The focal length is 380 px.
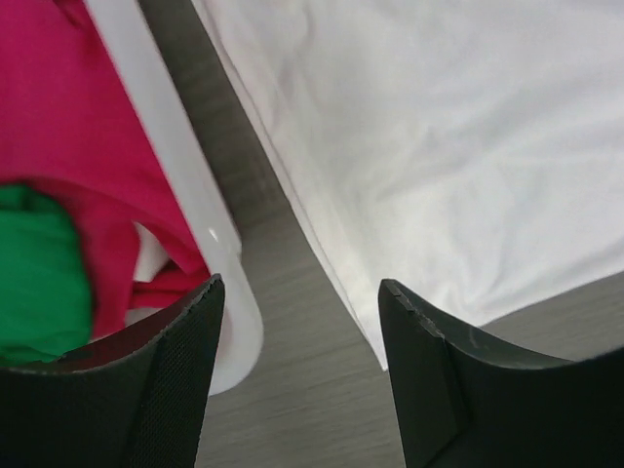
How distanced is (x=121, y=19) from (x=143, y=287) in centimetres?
15.3

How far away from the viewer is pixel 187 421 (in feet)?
0.335

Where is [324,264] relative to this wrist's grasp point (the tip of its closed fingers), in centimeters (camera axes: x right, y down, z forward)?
(1.1, 0.1, 11.6)

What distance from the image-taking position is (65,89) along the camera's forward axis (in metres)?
0.157

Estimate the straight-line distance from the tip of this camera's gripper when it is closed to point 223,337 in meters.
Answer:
0.050

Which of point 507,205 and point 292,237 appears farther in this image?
point 292,237

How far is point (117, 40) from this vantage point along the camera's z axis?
0.136 m

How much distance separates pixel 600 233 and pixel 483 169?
8.4 cm

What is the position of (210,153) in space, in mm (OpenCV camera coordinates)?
(-68, -54, 251)

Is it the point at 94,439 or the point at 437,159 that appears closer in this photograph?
the point at 94,439

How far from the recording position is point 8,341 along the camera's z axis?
0.745ft

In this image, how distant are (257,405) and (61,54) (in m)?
0.273

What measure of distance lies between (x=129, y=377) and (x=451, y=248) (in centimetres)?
21.8

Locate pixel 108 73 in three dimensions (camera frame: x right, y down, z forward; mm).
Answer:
(-85, -67, 157)

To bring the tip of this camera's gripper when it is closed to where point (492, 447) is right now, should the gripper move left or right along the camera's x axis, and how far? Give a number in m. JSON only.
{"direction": "right", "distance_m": 0.034}

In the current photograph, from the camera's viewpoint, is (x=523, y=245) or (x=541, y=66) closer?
(x=541, y=66)

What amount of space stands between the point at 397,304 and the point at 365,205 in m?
0.132

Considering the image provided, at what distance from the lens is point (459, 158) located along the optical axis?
0.745ft

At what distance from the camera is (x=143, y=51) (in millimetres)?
142

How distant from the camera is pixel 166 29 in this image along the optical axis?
0.756 ft

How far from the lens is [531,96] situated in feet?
0.691

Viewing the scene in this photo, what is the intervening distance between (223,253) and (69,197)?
0.295ft

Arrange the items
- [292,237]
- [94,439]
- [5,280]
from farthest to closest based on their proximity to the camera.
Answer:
1. [292,237]
2. [5,280]
3. [94,439]

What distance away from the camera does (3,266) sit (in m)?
0.185

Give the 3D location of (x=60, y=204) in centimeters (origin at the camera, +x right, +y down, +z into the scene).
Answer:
(-12.3, -1.6, 18.5)

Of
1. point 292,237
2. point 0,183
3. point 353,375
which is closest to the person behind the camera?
point 0,183

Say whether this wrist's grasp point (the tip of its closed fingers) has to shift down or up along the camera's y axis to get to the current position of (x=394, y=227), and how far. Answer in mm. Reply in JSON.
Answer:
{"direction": "up", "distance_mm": 24}
